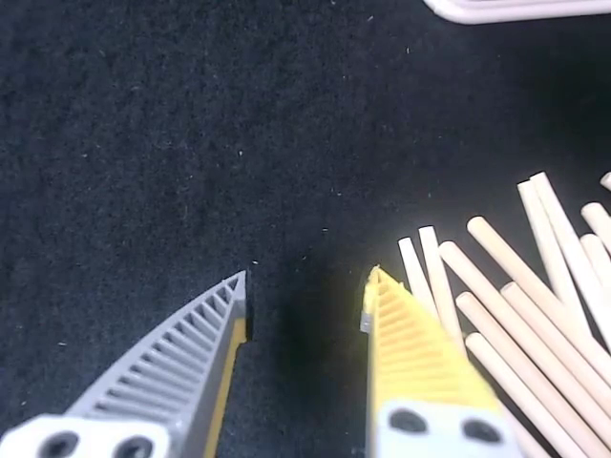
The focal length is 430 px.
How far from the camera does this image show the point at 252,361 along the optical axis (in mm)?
142

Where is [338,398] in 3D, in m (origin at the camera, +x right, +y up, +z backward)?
(0.014, -0.055, -0.136)

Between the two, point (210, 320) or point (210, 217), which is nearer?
point (210, 320)

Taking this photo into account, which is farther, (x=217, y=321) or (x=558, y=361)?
(x=558, y=361)

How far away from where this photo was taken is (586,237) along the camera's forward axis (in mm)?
134

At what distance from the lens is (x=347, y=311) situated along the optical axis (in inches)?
5.55

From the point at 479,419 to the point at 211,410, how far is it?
0.161 ft

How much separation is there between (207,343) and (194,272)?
0.199 ft

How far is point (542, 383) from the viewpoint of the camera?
124 millimetres

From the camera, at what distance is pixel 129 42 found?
170mm

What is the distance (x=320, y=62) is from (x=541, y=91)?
0.250ft

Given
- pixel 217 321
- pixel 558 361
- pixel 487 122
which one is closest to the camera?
pixel 217 321

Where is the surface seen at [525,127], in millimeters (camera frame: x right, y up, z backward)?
(77, 32, -145)

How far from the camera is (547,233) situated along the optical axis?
13.5 centimetres

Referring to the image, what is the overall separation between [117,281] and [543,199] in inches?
5.65

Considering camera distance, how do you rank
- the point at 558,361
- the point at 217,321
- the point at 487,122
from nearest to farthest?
1. the point at 217,321
2. the point at 558,361
3. the point at 487,122

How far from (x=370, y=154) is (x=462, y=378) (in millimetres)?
84

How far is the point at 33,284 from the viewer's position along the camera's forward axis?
156mm

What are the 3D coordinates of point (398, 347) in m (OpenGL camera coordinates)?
(0.023, -0.027, -0.095)

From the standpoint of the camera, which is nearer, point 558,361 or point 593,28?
point 558,361

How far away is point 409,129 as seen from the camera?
0.492 feet

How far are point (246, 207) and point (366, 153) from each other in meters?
0.046

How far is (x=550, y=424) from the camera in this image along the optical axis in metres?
0.122
